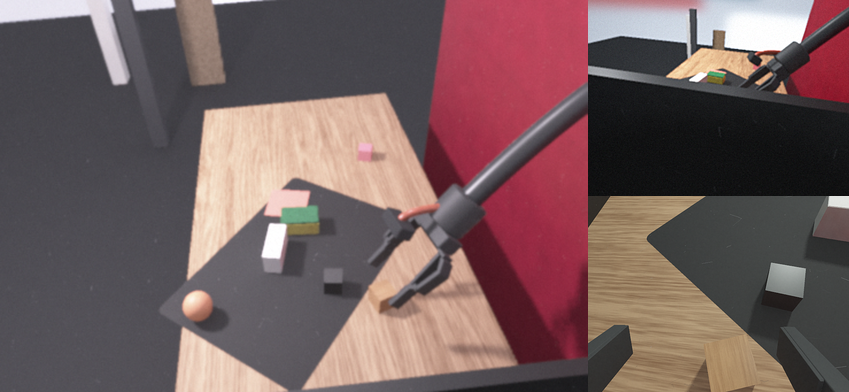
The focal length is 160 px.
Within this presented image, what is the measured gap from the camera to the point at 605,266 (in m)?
0.262

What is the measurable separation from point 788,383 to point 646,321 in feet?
0.581

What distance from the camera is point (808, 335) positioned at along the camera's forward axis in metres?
0.180

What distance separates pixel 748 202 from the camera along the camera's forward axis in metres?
0.298

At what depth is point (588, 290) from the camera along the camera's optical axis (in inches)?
9.56

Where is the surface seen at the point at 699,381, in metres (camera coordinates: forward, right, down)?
(0.170, -0.020, 0.092)

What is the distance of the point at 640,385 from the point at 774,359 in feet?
0.486

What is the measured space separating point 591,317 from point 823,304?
301 mm

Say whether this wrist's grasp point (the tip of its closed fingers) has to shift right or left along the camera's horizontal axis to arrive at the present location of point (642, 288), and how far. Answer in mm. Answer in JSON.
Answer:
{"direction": "left", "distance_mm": 101}

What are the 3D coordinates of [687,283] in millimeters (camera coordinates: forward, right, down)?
(230, -43, -15)

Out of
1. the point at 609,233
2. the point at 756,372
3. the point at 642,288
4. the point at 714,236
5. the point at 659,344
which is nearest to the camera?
the point at 756,372

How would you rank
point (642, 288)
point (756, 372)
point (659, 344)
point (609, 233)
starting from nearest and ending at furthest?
point (756, 372)
point (659, 344)
point (642, 288)
point (609, 233)

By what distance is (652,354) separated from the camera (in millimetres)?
188

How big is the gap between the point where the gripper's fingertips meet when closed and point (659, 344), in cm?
10.6

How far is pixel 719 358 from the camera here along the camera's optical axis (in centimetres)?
14.1

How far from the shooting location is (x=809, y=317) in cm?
18.9

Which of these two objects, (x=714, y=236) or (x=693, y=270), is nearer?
(x=693, y=270)

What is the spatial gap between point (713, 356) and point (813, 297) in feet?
0.471

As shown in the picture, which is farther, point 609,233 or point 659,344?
point 609,233

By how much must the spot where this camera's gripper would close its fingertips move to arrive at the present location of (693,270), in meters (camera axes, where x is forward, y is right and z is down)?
(0.128, -0.027, -0.066)

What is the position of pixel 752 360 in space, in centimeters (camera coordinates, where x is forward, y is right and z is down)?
(13.7, 2.9, 5.6)

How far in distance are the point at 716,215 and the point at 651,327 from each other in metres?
0.220

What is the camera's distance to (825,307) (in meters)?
0.193

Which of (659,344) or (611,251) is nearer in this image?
(659,344)

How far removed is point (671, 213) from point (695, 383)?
29.0 centimetres

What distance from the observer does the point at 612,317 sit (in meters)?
0.217

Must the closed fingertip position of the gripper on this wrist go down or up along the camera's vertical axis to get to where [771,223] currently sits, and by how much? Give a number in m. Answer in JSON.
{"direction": "up", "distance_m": 0.149}
